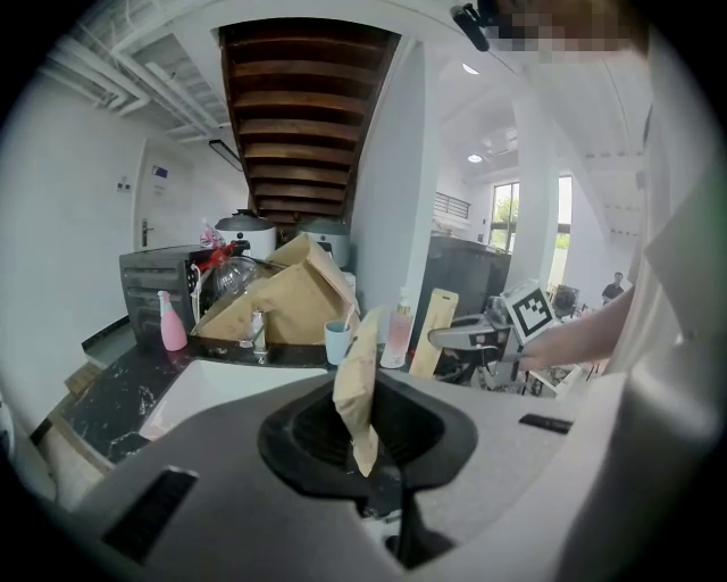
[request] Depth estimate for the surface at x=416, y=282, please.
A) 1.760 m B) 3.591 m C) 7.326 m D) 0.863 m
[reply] D) 0.863 m
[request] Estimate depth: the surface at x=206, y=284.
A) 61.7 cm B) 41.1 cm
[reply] A) 61.7 cm
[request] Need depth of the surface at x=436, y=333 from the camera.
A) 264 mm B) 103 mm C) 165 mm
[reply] A) 264 mm
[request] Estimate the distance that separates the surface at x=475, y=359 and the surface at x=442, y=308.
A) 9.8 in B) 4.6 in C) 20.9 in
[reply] B) 4.6 in
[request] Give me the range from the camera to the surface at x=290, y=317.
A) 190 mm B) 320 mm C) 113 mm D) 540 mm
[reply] D) 540 mm
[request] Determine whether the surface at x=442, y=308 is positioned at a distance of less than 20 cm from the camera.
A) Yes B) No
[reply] B) No
